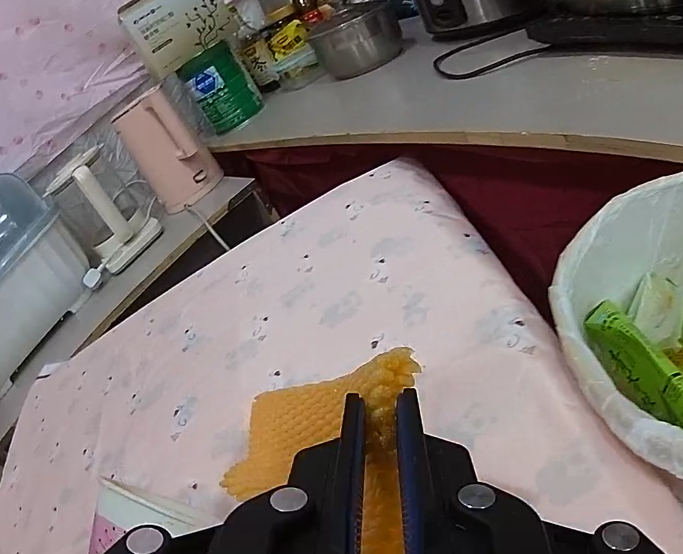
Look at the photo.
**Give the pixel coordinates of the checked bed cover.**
I can't tell, because I don't see any checked bed cover.

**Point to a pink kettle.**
(168, 150)

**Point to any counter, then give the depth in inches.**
(529, 105), 17.0 in

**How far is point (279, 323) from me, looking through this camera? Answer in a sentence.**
The camera is separated from point (279, 323) by 16.1 in.

